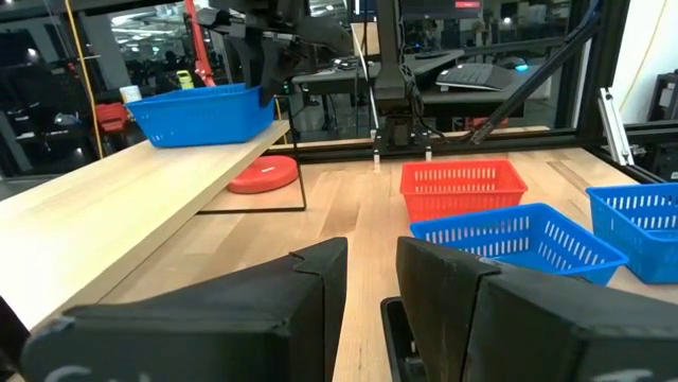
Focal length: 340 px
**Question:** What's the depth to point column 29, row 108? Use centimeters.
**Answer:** 316.4

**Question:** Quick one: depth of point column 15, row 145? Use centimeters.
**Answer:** 321.4

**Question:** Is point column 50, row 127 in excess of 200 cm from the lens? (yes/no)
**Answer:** yes

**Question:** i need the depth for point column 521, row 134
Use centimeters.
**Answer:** 77.2

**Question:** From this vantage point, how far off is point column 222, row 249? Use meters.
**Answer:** 0.509

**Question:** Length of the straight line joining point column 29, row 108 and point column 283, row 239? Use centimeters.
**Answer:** 396.9

